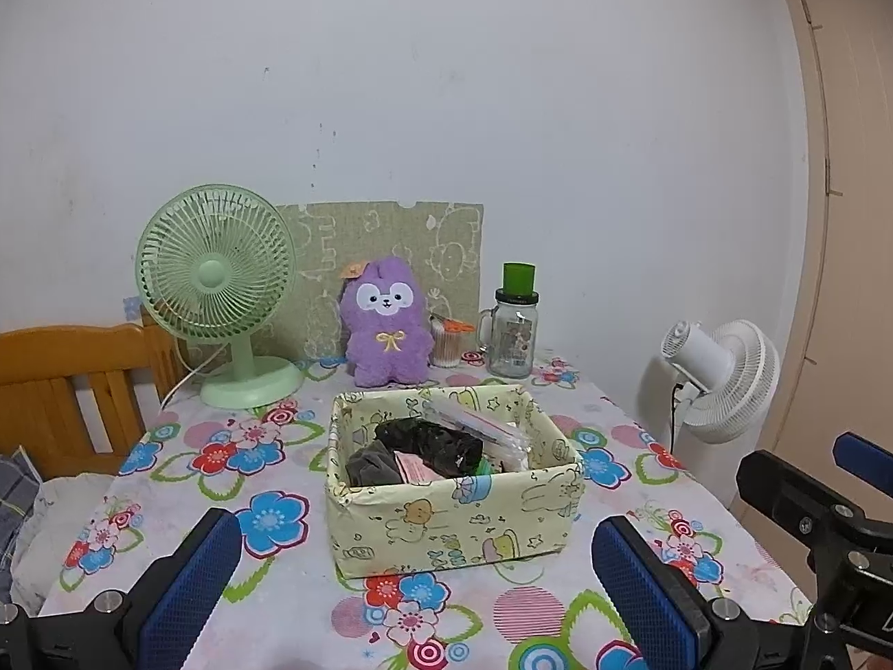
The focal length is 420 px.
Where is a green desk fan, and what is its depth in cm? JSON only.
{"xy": [219, 281], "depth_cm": 47.0}
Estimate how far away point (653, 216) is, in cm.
76.1
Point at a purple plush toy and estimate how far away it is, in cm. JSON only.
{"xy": [386, 329], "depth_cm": 64.8}
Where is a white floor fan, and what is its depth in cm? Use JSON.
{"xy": [726, 380], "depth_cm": 71.3}
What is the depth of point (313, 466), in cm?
46.9
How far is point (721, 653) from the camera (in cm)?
4.7
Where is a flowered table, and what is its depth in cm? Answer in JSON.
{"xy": [301, 618], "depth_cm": 28.3}
